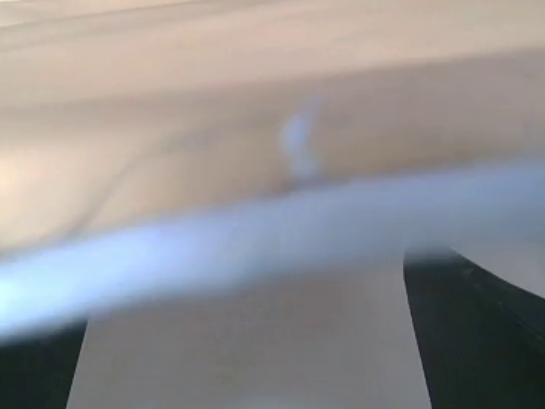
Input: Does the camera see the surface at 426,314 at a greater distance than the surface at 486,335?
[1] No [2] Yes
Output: 2
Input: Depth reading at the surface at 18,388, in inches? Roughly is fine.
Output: 4 inches.
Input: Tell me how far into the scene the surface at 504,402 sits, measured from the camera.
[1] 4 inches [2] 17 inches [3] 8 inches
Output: 1
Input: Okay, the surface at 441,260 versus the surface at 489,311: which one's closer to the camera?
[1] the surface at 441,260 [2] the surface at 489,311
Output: 2
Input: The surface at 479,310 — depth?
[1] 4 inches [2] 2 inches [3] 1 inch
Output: 1
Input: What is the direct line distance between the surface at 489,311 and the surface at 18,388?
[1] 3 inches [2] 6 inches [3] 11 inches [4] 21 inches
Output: 1
